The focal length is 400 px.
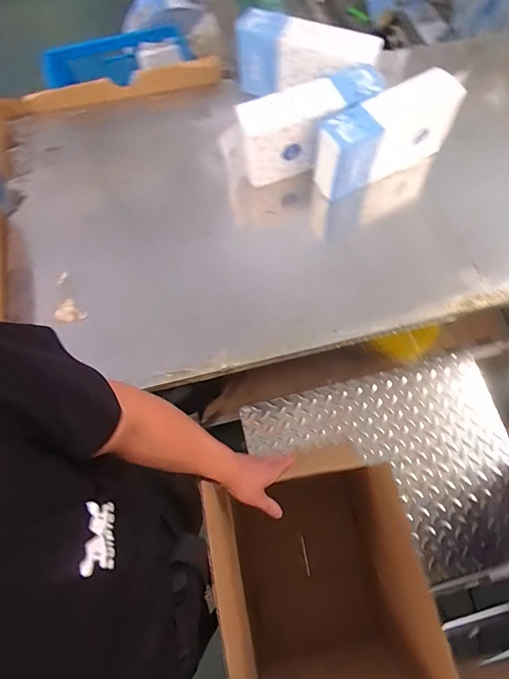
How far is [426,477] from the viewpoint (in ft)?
3.24

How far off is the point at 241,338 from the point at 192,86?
2.374 feet

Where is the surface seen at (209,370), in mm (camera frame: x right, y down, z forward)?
(-84, 59, 778)

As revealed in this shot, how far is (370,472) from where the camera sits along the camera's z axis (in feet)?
2.23

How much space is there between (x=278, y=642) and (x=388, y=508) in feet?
1.46

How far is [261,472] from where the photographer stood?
679mm

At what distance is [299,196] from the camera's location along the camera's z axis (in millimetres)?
1015

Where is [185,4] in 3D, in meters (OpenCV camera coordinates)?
(-0.278, -1.376, 1.627)

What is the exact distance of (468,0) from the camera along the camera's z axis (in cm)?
161.8

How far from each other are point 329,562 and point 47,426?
86.1cm

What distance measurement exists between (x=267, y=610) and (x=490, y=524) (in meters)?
0.55

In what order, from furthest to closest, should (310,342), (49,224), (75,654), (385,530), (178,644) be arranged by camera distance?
1. (49,224)
2. (310,342)
3. (385,530)
4. (178,644)
5. (75,654)

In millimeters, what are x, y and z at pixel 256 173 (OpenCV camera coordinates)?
(7, -369, 884)

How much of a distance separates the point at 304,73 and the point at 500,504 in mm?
1133

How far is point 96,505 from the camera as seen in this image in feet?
0.90

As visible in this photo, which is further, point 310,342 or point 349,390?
point 349,390

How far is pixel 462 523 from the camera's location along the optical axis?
937 mm

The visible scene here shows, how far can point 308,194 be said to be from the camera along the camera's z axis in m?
1.00

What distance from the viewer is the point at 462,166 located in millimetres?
974

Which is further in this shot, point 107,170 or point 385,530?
point 107,170

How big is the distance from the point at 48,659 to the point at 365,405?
0.91 metres

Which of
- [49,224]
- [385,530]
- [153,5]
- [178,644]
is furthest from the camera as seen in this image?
[153,5]

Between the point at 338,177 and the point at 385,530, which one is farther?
the point at 338,177
